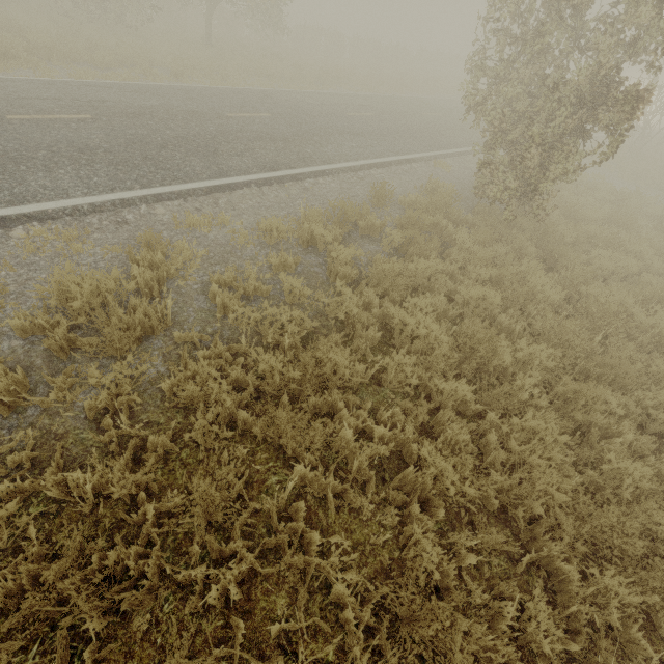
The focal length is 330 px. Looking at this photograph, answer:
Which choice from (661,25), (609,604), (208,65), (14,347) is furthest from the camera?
(208,65)

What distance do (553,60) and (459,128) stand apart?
295 inches

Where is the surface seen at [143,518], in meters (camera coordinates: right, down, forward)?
(-1.57, 1.55, 2.77)

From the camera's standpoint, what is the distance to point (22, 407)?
3150 millimetres

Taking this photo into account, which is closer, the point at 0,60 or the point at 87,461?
the point at 87,461

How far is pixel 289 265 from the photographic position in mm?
5250

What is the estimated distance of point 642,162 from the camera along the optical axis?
1720cm

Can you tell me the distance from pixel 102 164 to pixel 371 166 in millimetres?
6550

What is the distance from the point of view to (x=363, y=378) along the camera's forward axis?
4.24m

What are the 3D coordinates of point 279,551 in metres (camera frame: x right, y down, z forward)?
(-0.45, 1.90, 2.87)

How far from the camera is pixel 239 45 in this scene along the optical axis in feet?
60.9

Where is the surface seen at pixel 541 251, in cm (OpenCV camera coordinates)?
(486, -187, 772)

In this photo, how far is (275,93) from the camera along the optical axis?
12938 mm

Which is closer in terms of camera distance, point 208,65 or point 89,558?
point 89,558

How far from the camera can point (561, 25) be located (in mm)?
7086

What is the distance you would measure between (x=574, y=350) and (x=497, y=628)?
422 cm

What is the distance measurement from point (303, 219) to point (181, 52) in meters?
14.8

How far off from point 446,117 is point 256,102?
31.3 ft

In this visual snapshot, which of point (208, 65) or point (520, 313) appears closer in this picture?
point (520, 313)

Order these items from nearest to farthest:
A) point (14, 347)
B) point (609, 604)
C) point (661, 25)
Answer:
point (609, 604) < point (14, 347) < point (661, 25)

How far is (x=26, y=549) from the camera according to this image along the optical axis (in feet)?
8.43

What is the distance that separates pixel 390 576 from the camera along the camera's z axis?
2893 mm

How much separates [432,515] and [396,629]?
2.98 ft
